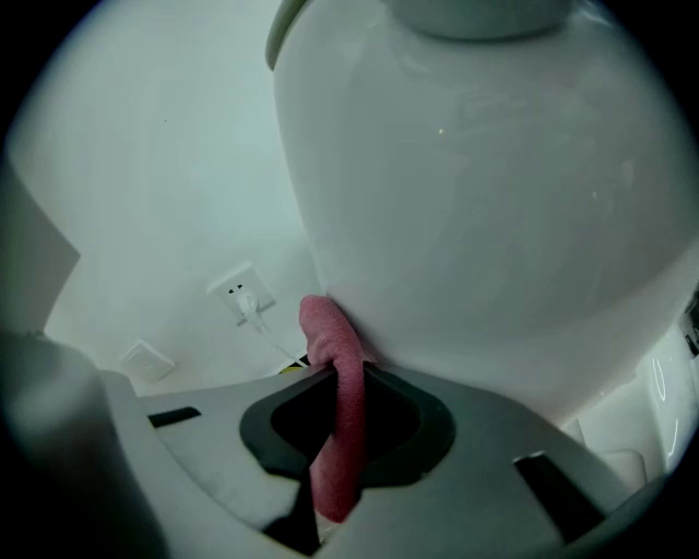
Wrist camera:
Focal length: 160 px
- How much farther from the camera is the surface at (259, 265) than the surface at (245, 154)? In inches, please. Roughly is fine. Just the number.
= 3
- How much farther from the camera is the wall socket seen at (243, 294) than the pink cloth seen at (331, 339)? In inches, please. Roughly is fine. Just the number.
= 6
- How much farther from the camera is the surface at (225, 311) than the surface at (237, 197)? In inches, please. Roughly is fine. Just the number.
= 2
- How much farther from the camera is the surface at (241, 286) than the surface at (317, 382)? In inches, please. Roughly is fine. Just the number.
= 7
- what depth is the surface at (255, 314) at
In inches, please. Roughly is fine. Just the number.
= 11
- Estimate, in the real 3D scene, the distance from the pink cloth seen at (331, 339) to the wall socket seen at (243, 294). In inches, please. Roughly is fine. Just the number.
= 9
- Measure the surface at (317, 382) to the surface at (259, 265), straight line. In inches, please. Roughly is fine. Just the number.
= 9
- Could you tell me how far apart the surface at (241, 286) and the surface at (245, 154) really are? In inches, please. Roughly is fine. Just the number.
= 8
